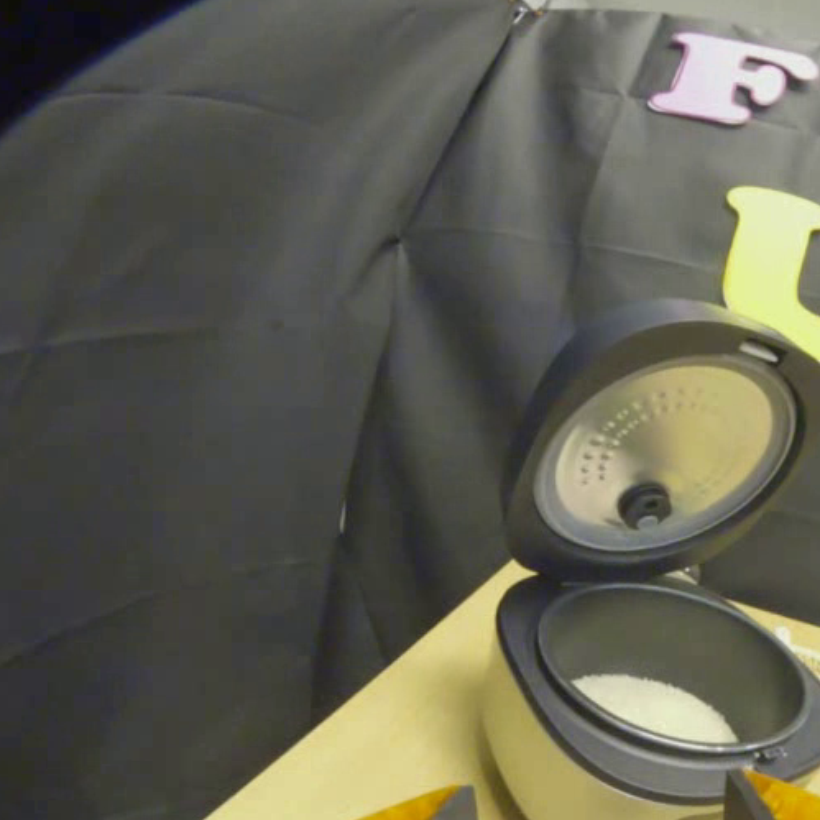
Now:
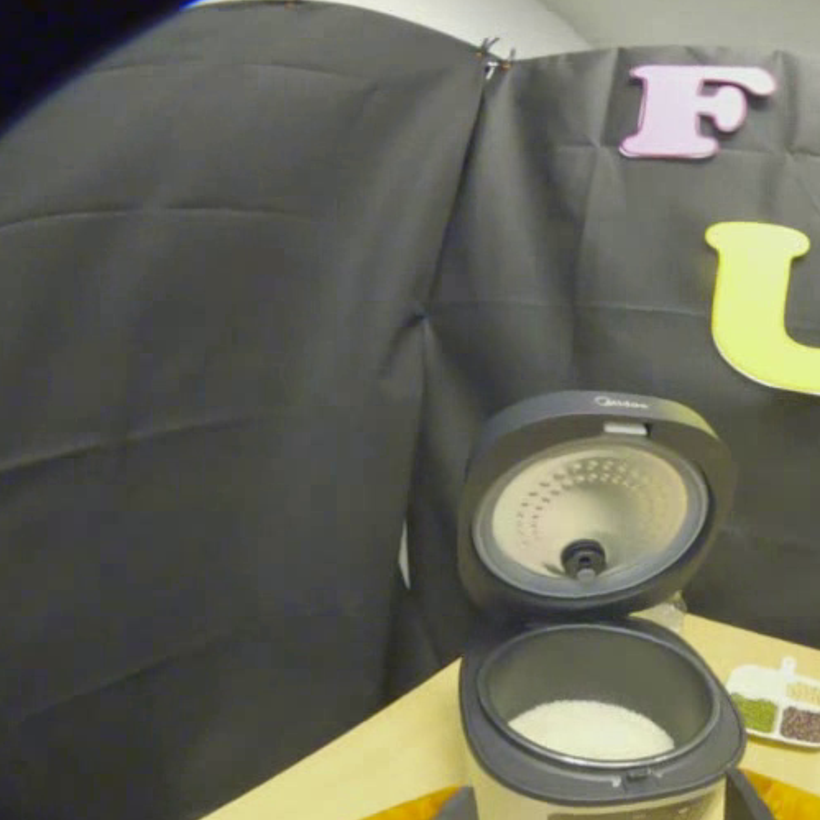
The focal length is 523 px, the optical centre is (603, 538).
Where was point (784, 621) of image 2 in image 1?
[759, 592]
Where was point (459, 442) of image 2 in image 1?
[427, 380]
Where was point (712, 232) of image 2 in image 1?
[734, 194]
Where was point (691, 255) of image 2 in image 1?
[709, 212]
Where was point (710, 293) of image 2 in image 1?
[725, 251]
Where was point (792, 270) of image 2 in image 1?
[811, 241]
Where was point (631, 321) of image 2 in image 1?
[637, 267]
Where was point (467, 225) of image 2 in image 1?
[465, 153]
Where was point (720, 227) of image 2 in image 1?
[743, 190]
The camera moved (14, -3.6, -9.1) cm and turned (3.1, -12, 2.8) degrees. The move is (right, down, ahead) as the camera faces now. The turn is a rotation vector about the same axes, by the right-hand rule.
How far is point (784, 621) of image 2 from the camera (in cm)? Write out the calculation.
Match in image 1: (759, 592)
Lens distortion: too large to triangulate
Depth by eye ≈ 93.3 cm
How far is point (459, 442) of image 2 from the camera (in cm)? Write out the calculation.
Match in image 1: (427, 380)
Lens distortion: too large to triangulate
Depth by eye ≈ 100.1 cm
